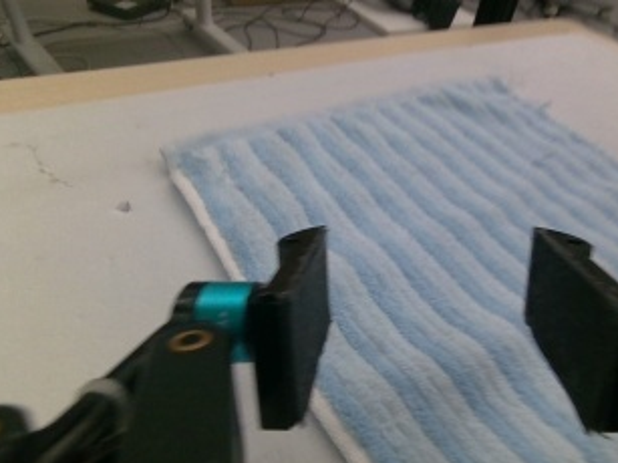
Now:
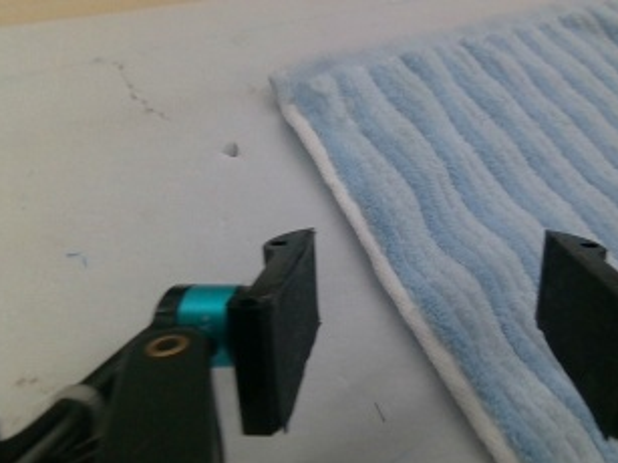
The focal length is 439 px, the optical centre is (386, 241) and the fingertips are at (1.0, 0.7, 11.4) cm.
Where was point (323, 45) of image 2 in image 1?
[211, 125]
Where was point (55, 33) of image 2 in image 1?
out of view
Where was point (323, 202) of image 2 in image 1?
[196, 240]
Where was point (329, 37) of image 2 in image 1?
[216, 119]
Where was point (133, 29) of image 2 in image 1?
[49, 120]
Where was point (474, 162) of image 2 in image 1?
[330, 204]
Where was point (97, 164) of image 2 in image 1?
[2, 222]
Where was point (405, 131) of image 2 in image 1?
[272, 185]
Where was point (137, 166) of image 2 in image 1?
[38, 222]
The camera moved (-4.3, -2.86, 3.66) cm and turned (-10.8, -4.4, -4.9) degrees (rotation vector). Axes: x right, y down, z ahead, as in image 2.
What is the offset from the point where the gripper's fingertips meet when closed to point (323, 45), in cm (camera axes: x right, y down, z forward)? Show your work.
In image 1: (211, 125)
Lens distortion: small
Without the rotation = (211, 125) rotated by (10.8, 4.4, 4.9) degrees = (252, 21)
Parallax in x = 252 - 323 = -71 px
Pixels from centre = 252 - 386 = -134 px
Depth = (focal length * move right - pixels from centre * move ahead) / parallax = (439 * (-4.3) - (-134) * 3.66) / (-71) = (-1887.7 - (-490.44)) / (-71) = -1397.26 / (-71) = 19.7 cm
Right of the camera = (x - centre x) * depth / focal length = (323 - 386) * 19.7 / 439 = -2.8 cm
Down from the camera = (y - centre y) * depth / focal length = (45 - 241) * 19.7 / 439 = -8.8 cm
From the fingertips = (right, down, depth) - fingertips = (-2.8, -8.8, 19.7) - (1.0, 0.7, 11.4) = (-3.8, -9.5, 8.3) cm
Between the fingers? no
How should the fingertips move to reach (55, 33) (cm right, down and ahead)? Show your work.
In image 1: out of view, so can't triangulate
Depth ~ 17.5 cm
Right of the camera ~ -13.4 cm
Down from the camera ~ -8.4 cm
From the fingertips = (right, down, depth) - fingertips = (-13.4, -8.4, 17.5) - (1.0, 0.7, 11.4) = (-14.4, -9.1, 6.1) cm
Between the fingers? no
